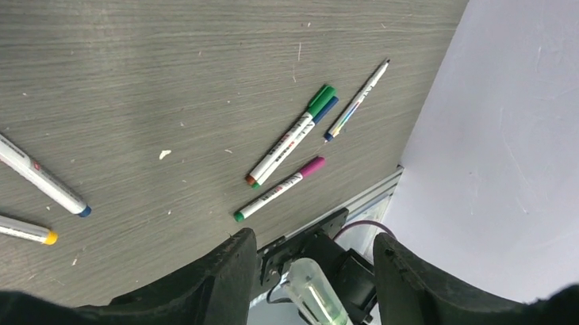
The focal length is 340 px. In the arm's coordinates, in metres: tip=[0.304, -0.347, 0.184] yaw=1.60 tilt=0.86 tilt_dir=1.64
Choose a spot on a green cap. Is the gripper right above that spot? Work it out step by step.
Green cap: at (322, 97)
Going straight down, the gripper lands at: (122, 96)
Offset right in the picture: about 0.186 m
Offset up in the picture: about -0.089 m
Picture right, in the arm's axes = (cos(yaw), sin(yaw)) = (cos(1.60), sin(1.60)) = (-0.029, 1.000)
Picture up, in the arm's axes = (-sin(yaw), cos(yaw)) = (-1.000, -0.029)
Move = offset right * picture right + offset up * picture up = 0.186 * (-0.029, 1.000) + (-0.089) * (-1.000, -0.029) = (0.084, 0.189) m
New position = tip + move = (0.304, -0.347) + (0.084, 0.189) = (0.388, -0.158) m
Length of the move = sqrt(0.084^2 + 0.189^2) = 0.207 m
Lined up (within 0.02 m)? 0.207 >= 0.02, so no
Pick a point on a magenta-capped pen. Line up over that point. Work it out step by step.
Magenta-capped pen: at (315, 165)
Going straight down, the gripper lands at: (122, 96)
Offset right in the picture: about 0.177 m
Offset up in the picture: about -0.186 m
Picture right, in the arm's axes = (cos(yaw), sin(yaw)) = (cos(1.60), sin(1.60)) = (-0.029, 1.000)
Picture up, in the arm's axes = (-sin(yaw), cos(yaw)) = (-1.000, -0.029)
Move = offset right * picture right + offset up * picture up = 0.177 * (-0.029, 1.000) + (-0.186) * (-1.000, -0.029) = (0.181, 0.182) m
New position = tip + move = (0.304, -0.347) + (0.181, 0.182) = (0.485, -0.165) m
Length of the move = sqrt(0.181^2 + 0.182^2) = 0.257 m
Lined up already (within 0.02 m)? 0.257 >= 0.02, so no
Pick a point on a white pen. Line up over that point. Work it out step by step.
White pen: at (13, 228)
Going straight down, the gripper lands at: (122, 96)
Offset right in the picture: about -0.093 m
Offset up in the picture: about -0.045 m
Picture right, in the arm's axes = (cos(yaw), sin(yaw)) = (cos(1.60), sin(1.60)) = (-0.029, 1.000)
Picture up, in the arm's axes = (-sin(yaw), cos(yaw)) = (-1.000, -0.029)
Move = offset right * picture right + offset up * picture up = -0.093 * (-0.029, 1.000) + (-0.045) * (-1.000, -0.029) = (0.048, -0.092) m
New position = tip + move = (0.304, -0.347) + (0.048, -0.092) = (0.352, -0.439) m
Length of the move = sqrt(0.048^2 + (-0.092)^2) = 0.104 m
Lined up already (within 0.02 m)? 0.104 >= 0.02, so no
